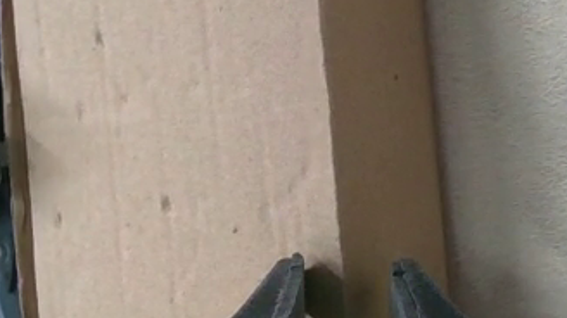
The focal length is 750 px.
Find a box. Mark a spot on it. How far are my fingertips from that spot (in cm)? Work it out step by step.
Where the fingertips would meet: pixel (349, 303), depth ≈ 14.6 cm
Box: pixel (216, 54), depth ≈ 16.4 cm
Ahead = object depth − fingertip depth = 16.4 − 14.6 = 1.8 cm
Right of the fingertips ≈ -2.9 cm
Down from the fingertips ≈ -5.0 cm
Distance = √(ahead² + right² + down²) = √(1.8² + (-2.9)² + (-5.0)²) = 6.1 cm
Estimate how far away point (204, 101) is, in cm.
16.7
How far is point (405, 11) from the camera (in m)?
0.181
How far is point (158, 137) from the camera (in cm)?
17.6
